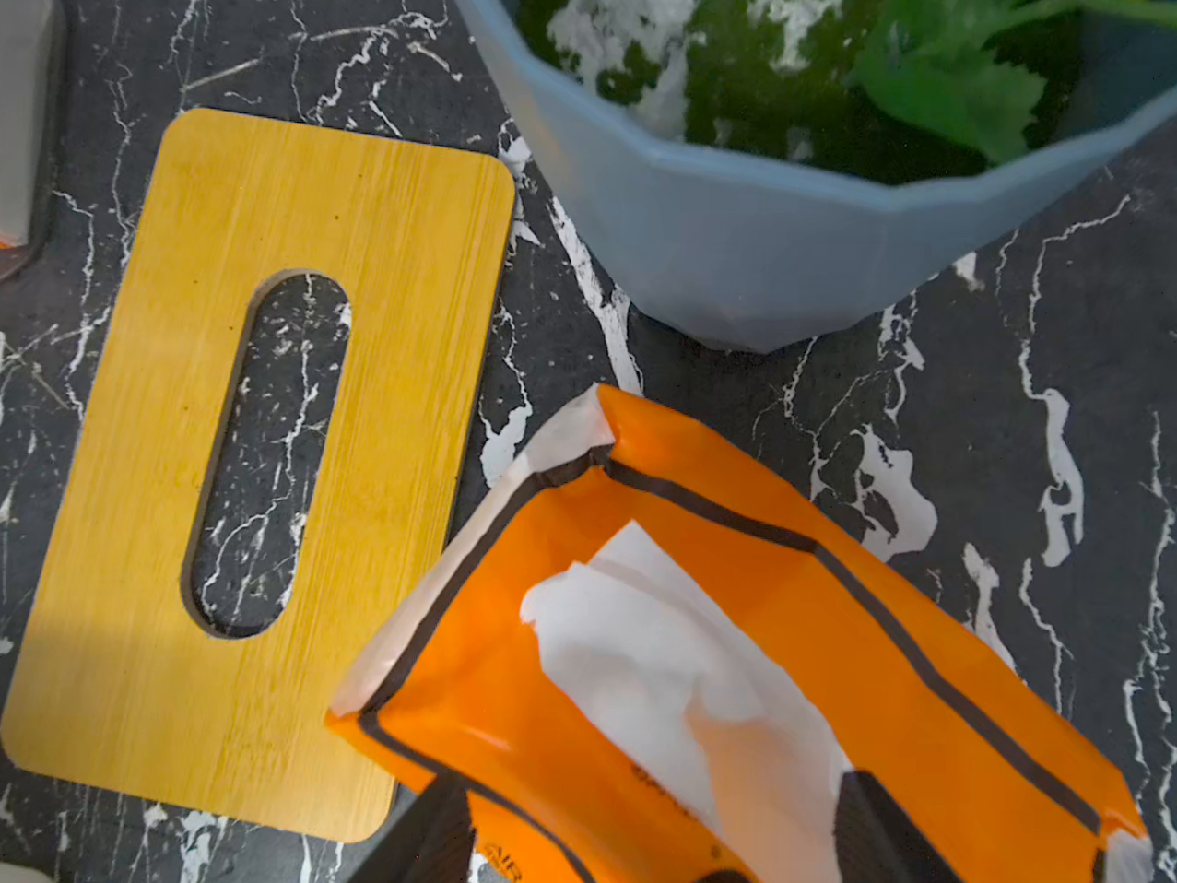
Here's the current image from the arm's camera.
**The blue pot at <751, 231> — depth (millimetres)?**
Estimated at 94 mm.

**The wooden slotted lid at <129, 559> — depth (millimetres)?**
Estimated at 199 mm.

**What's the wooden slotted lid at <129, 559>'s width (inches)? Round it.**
Just about 5 in.

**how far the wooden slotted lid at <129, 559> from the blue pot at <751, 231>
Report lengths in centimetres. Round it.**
Just about 22 cm.

